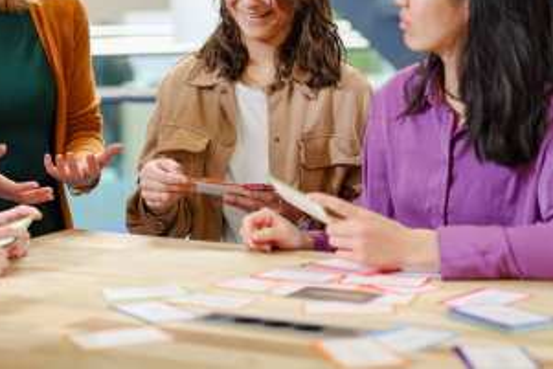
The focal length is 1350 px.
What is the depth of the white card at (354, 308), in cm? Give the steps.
Opposite edges: (303, 307), (393, 307)
Physical size ≈ 13.9 cm
Size in the image = 393 − 303 = 90 px
Distance = focal length × physical size ÷ size in the image = 1350 × 13.9 ÷ 90 = 208.5 cm
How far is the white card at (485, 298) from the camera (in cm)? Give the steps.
Opposite edges: (451, 298), (526, 296)
Physical size ≈ 11.7 cm
Size in the image = √((526 − 451)² + (298 − 296)²) = 75 px
Distance = focal length × physical size ÷ size in the image = 1350 × 11.7 ÷ 75 = 210.6 cm
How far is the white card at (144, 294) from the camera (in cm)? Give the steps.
Opposite edges: (102, 295), (187, 291)
Physical size ≈ 13.9 cm
Size in the image = √((187 − 102)² + (295 − 291)²) = 85 px
Distance = focal length × physical size ÷ size in the image = 1350 × 13.9 ÷ 85 = 220.8 cm
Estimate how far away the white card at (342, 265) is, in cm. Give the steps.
Opposite edges: (318, 260), (375, 274)
Physical size ≈ 10.5 cm
Size in the image = √((375 − 318)² + (274 − 260)²) = 59 px
Distance = focal length × physical size ÷ size in the image = 1350 × 10.5 ÷ 59 = 240.3 cm
